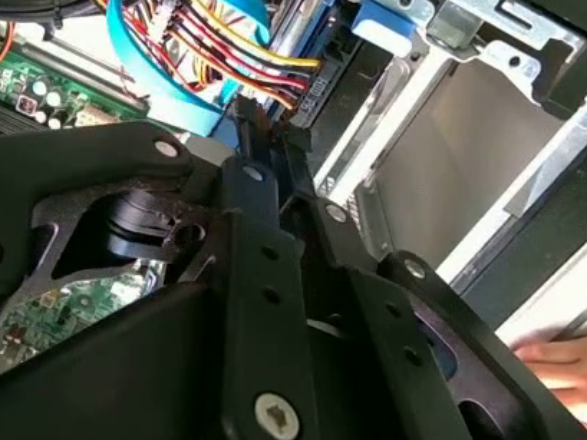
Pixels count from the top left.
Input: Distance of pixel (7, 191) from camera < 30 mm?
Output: no
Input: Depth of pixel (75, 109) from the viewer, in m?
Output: I'd estimate 0.319 m.
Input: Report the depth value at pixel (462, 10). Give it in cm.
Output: It's roughly 16.1 cm from the lens.
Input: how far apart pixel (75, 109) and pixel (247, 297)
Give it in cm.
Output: About 27.8 cm apart.
